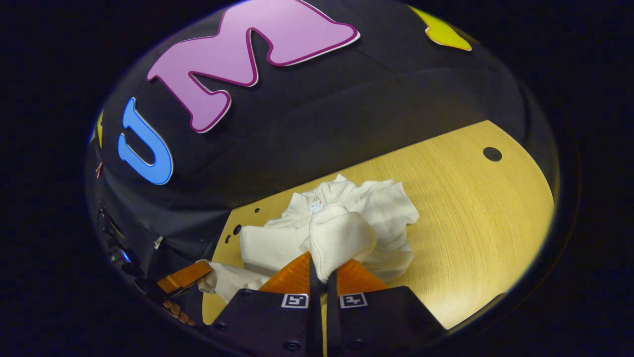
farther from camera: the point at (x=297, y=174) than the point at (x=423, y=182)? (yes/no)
Yes.
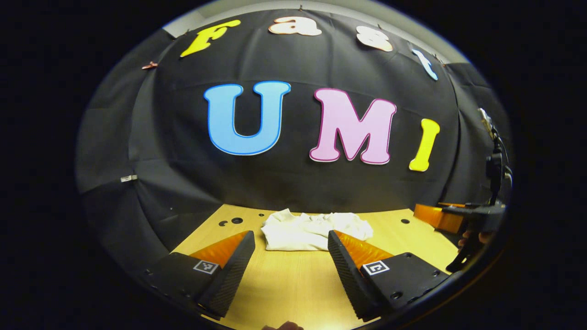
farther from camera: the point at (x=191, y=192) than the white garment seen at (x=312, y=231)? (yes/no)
Yes.
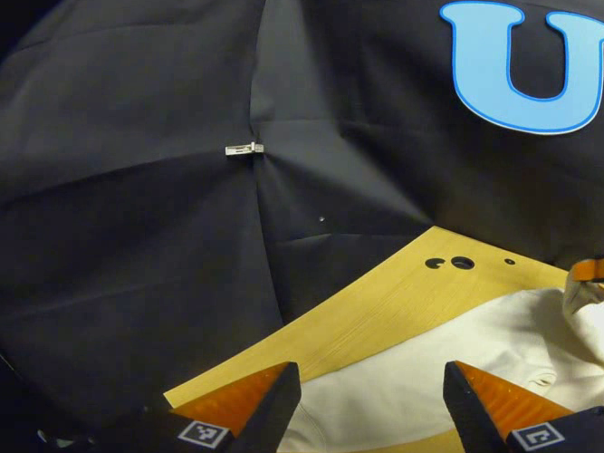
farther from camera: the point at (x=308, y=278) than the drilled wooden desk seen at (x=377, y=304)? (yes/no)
Yes.
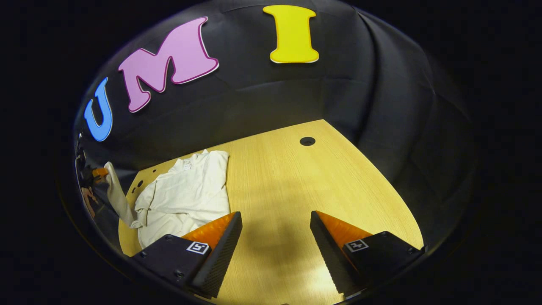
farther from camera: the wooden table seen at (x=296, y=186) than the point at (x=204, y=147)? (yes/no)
No.
